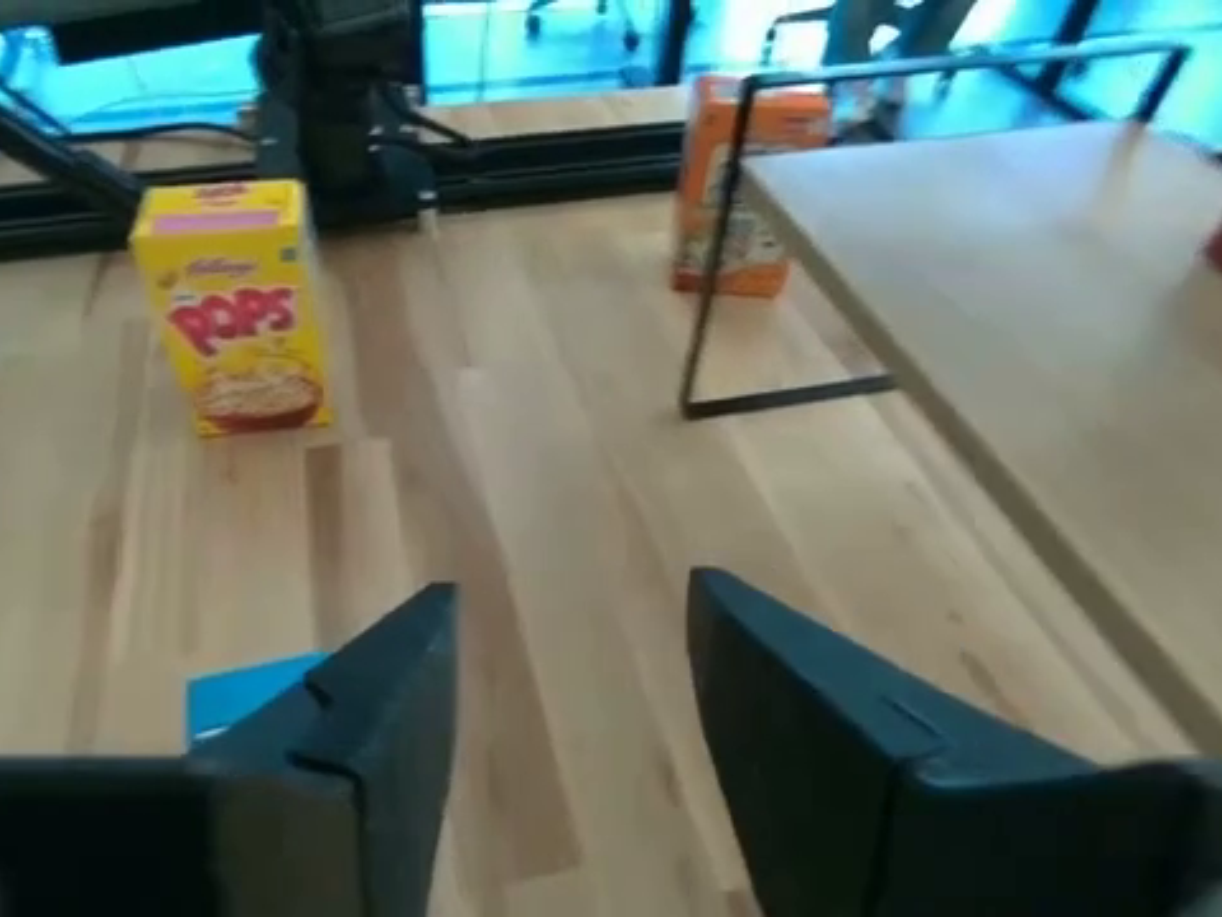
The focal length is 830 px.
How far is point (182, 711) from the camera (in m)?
0.330
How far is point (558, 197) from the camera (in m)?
0.616
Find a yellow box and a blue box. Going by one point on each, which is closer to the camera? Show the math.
Yellow box: at (222, 233), depth ≈ 36.0 cm
Blue box: at (235, 691), depth ≈ 20.4 cm
Compare the depths: 20.4 < 36.0
Closer to the camera: blue box
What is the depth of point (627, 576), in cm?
37.9
